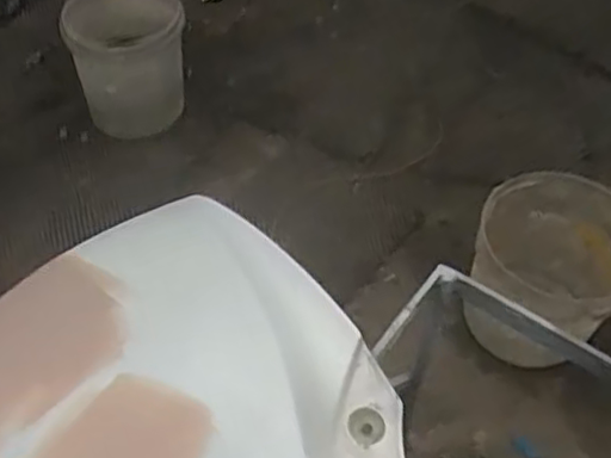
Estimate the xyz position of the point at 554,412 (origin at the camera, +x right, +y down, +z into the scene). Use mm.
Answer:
(503, 372, 1618)

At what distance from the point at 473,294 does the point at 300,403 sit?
0.586ft

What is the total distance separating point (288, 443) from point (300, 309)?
13.1cm

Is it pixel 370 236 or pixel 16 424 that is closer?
pixel 16 424

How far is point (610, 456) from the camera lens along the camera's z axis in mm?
1576

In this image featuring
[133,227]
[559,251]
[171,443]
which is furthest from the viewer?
[559,251]

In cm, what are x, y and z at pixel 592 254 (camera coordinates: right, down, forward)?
(62.0, 5.6, 174.1)

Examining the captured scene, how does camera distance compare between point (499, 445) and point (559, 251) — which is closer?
point (499, 445)

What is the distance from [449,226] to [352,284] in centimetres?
28.5

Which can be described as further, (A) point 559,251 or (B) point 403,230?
(B) point 403,230

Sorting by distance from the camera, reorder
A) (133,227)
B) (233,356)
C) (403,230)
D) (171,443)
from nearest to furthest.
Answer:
(171,443), (233,356), (133,227), (403,230)

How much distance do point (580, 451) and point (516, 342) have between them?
0.241 metres

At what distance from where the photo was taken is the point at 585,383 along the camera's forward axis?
1654 millimetres

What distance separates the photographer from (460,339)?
5.613 ft

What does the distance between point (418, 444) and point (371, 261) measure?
0.504m

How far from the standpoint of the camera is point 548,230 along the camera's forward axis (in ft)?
5.604

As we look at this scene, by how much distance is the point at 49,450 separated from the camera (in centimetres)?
49.2

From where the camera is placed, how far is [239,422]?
20.10 inches

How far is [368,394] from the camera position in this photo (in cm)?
55.7

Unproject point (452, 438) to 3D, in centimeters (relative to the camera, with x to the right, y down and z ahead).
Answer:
(29.6, 42.3, 159.5)

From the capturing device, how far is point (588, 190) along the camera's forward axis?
1.658 m

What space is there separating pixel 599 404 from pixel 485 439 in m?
0.245

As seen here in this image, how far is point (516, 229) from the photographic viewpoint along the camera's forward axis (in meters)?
1.715
